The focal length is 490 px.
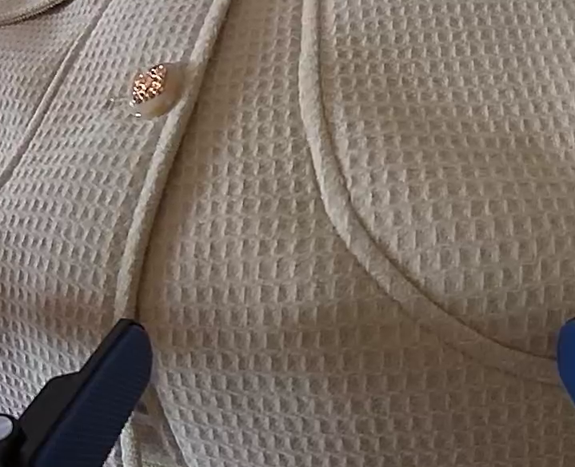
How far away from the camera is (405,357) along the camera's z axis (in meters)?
0.110

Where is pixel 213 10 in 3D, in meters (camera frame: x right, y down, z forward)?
(-0.029, -0.079, 0.163)

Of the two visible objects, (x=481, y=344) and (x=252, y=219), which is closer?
(x=481, y=344)

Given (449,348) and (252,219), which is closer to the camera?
(449,348)

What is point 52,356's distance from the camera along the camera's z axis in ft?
0.444

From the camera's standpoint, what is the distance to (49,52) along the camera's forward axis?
0.188 meters

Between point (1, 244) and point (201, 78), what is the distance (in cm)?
8.9

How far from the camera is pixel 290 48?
6.07 inches

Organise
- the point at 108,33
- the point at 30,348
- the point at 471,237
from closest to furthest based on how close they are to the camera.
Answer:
1. the point at 471,237
2. the point at 30,348
3. the point at 108,33

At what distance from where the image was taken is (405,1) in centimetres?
15.3

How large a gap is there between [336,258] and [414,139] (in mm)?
40

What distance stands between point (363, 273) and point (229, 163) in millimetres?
51

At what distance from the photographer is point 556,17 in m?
0.138

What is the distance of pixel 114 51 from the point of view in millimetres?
173

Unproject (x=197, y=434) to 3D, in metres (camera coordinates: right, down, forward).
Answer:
(-0.025, 0.052, 0.119)

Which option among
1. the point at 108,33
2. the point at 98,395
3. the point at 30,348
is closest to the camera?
the point at 98,395

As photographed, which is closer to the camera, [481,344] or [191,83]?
[481,344]

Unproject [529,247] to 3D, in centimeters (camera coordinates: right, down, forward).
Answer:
(5.8, 0.4, 11.0)

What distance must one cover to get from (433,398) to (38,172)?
14.4cm

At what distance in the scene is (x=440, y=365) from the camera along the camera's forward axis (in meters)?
0.107

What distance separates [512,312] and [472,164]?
4.1cm

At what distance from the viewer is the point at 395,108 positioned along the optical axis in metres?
0.136

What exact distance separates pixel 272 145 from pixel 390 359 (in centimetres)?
6.8
